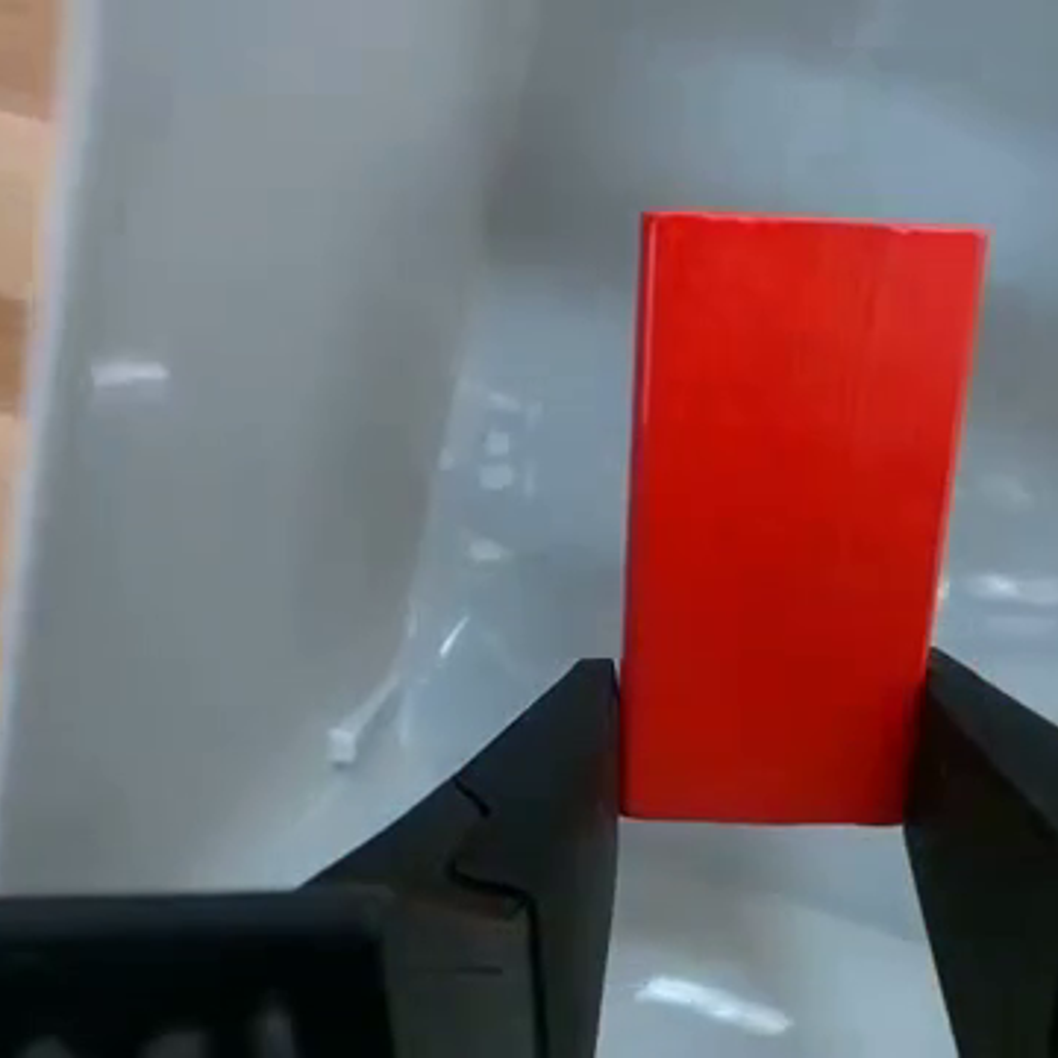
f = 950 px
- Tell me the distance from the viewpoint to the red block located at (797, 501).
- 9.1 centimetres.
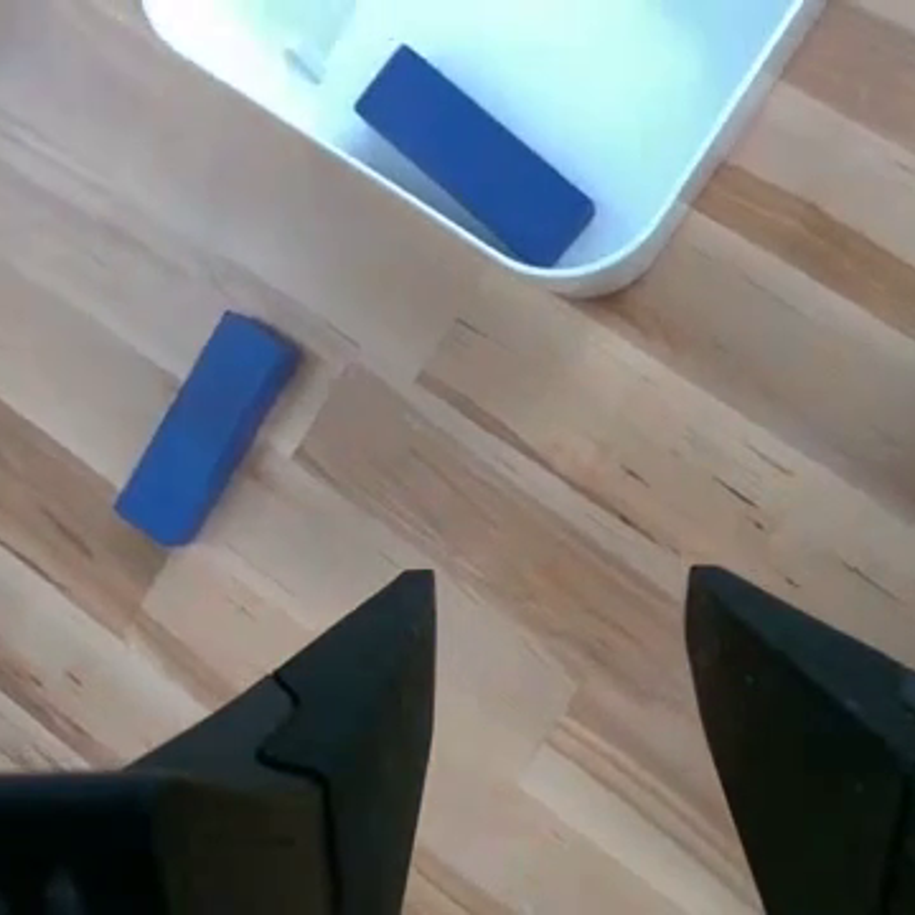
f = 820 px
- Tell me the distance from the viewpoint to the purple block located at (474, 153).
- 23.9 centimetres.
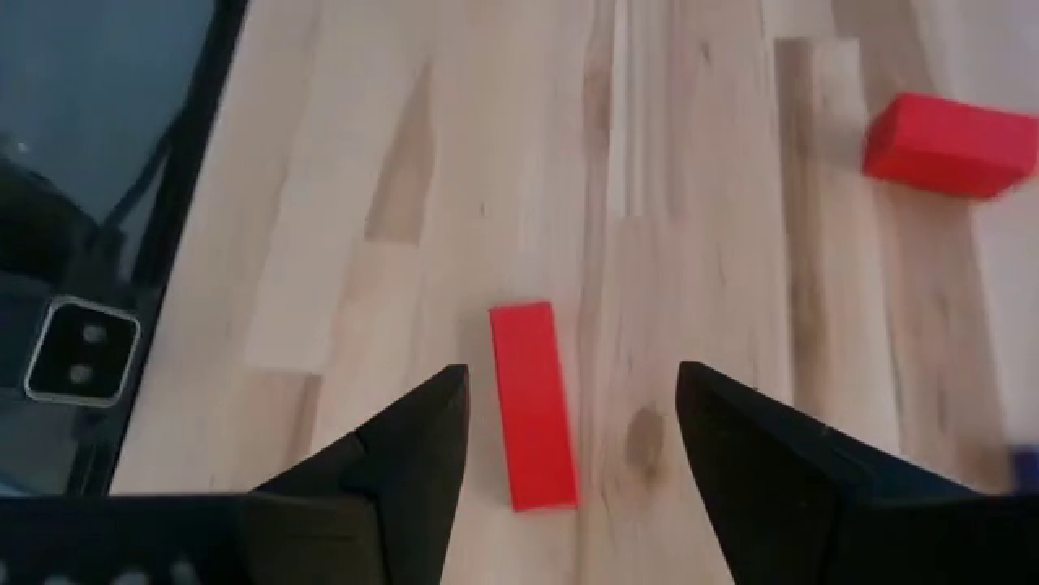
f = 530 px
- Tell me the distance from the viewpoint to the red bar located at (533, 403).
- 23.1 centimetres.
